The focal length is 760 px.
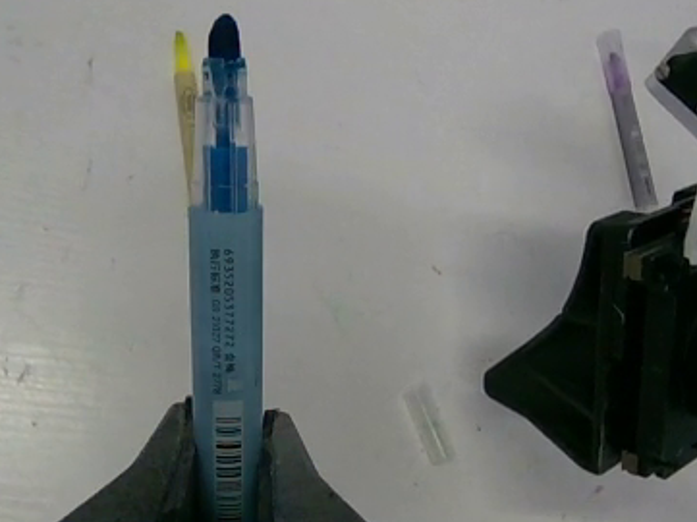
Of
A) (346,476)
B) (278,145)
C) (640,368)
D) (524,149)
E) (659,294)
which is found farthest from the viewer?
(524,149)

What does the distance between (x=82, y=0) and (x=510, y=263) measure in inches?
10.66

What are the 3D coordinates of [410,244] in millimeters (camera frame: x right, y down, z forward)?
(33, -8, 420)

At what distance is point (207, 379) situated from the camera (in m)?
0.112

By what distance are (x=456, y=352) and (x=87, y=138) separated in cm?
22.1

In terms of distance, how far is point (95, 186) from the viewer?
367mm

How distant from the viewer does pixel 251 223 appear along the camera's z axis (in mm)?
110

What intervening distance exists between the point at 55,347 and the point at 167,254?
71 millimetres

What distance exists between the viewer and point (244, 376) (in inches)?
4.46

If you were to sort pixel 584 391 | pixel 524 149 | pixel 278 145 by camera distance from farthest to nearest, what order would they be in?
1. pixel 524 149
2. pixel 278 145
3. pixel 584 391

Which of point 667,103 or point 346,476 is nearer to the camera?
point 667,103

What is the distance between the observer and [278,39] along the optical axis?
16.84 inches

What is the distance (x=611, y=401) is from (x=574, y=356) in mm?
31

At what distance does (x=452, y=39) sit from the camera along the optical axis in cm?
47.0

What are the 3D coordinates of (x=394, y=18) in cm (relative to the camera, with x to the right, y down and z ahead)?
(2.6, -14.0, 46.0)

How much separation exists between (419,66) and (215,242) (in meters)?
0.370

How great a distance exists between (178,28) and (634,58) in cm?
29.3

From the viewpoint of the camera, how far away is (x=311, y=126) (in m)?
0.419

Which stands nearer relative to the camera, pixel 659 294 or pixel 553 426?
pixel 659 294

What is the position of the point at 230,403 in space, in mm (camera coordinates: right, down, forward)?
(-18, 22, 113)

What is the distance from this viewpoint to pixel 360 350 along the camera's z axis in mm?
392

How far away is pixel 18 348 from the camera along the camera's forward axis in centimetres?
33.2

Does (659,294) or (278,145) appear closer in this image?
(659,294)
